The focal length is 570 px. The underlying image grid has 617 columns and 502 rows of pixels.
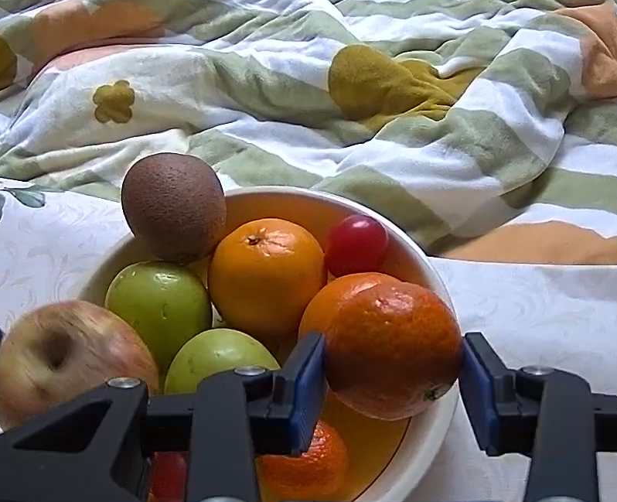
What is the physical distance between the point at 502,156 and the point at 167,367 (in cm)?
40.4

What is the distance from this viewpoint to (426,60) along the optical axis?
29.03 inches

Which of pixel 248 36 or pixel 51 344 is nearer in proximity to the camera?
pixel 51 344

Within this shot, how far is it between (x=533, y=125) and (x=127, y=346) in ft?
1.666

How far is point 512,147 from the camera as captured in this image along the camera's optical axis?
1.794ft

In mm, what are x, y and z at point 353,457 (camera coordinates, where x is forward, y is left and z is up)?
(241, -18, -90)

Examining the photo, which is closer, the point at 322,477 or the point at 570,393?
the point at 570,393

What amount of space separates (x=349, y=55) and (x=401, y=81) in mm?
75

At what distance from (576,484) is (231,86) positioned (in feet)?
2.309

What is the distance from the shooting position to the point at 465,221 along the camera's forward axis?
521 millimetres

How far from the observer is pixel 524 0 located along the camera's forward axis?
2.529 ft

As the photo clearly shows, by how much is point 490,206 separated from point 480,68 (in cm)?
26.3

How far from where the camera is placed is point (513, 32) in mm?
722

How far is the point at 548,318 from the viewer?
0.278 m

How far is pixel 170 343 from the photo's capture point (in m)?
0.256

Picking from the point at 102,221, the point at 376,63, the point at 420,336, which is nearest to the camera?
the point at 420,336

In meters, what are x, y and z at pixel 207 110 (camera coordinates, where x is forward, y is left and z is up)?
(0.712, 0.131, 0.175)

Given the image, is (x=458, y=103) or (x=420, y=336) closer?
(x=420, y=336)

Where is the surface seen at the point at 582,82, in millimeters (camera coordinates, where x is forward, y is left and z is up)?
(629, -332, 205)

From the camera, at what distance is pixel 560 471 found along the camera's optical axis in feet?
0.213

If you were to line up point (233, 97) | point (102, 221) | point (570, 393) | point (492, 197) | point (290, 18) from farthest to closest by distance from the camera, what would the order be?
1. point (290, 18)
2. point (233, 97)
3. point (492, 197)
4. point (102, 221)
5. point (570, 393)

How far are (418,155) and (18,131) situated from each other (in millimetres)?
581

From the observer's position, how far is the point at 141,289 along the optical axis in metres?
0.257
